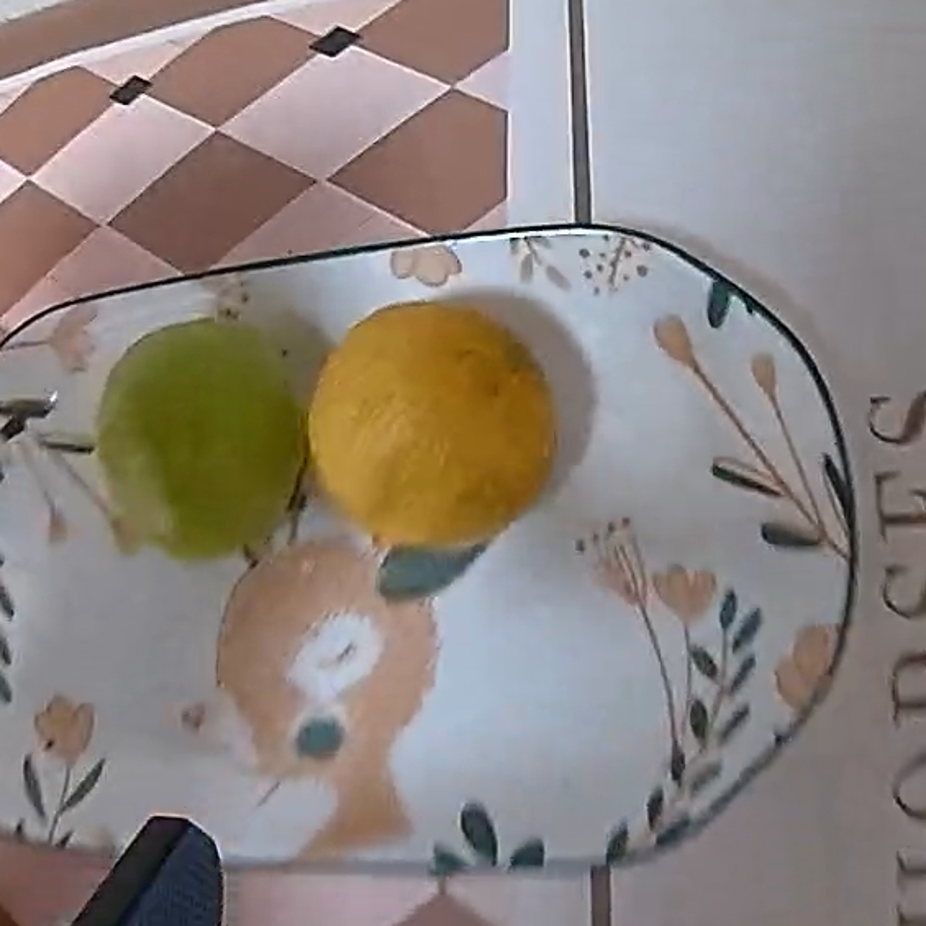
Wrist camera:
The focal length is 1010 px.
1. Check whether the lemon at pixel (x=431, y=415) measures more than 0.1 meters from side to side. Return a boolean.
false
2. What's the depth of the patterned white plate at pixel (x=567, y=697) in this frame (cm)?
about 24.6 centimeters
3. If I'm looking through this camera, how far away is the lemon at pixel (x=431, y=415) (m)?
about 0.216 meters
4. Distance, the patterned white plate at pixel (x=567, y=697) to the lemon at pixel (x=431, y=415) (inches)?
about 3.0 inches
